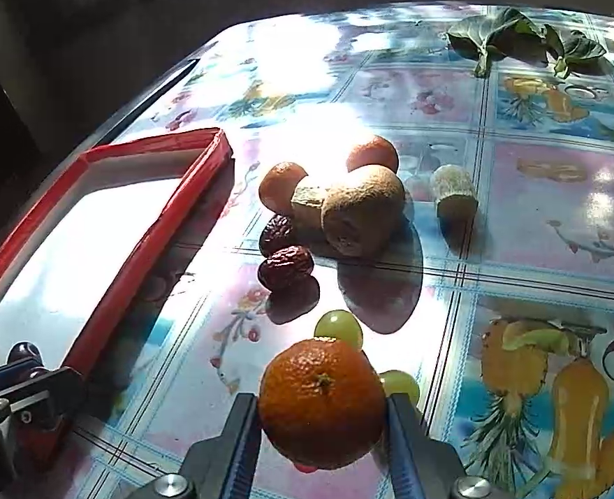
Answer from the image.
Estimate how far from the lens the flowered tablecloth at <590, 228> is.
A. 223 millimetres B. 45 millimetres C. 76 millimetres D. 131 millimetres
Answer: A
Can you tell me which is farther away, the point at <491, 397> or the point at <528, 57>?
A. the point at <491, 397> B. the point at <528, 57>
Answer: B
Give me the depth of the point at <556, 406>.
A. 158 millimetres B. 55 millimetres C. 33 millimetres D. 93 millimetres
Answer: A
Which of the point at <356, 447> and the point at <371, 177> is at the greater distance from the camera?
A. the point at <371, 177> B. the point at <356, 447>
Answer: A
